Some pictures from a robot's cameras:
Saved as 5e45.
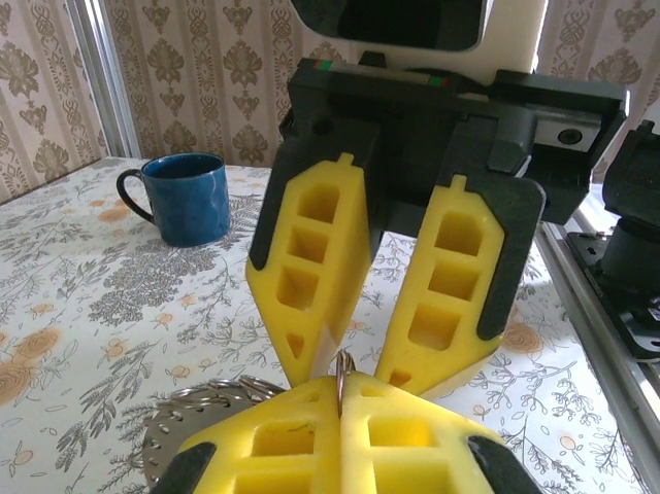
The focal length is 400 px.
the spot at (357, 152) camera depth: 11.1 centimeters
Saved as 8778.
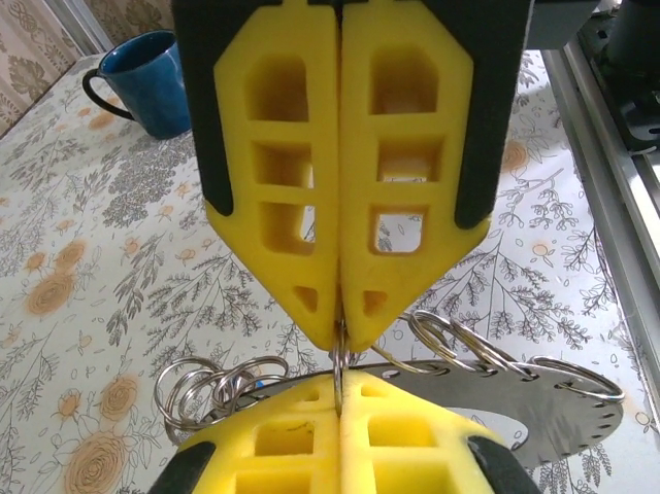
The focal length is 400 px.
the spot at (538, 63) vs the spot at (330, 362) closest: the spot at (330, 362)
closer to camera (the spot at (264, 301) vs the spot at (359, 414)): the spot at (359, 414)
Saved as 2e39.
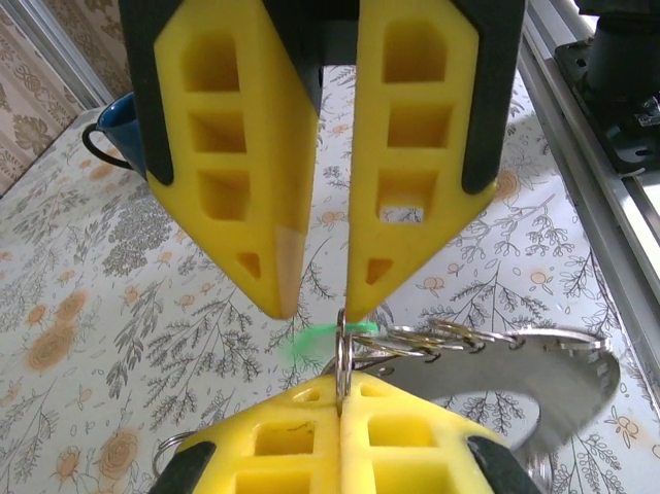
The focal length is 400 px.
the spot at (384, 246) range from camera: 7.5 centimeters
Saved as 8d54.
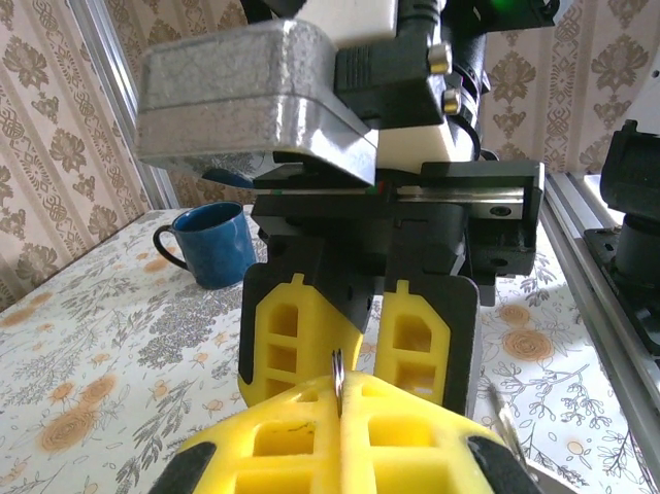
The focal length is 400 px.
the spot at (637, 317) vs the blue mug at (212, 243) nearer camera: the spot at (637, 317)
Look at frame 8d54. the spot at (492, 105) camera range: 61.1 centimeters
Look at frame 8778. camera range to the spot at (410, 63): 6.3 centimeters
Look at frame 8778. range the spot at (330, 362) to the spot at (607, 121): 28.8 centimeters
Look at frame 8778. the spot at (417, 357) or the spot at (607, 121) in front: the spot at (417, 357)
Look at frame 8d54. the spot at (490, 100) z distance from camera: 60.8 centimeters
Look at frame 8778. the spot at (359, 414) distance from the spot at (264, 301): 22.5 centimeters
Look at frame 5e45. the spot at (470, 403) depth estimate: 27.8 centimeters
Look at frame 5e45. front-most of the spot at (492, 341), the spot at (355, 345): the spot at (492, 341)
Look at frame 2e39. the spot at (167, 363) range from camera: 29.9 centimeters
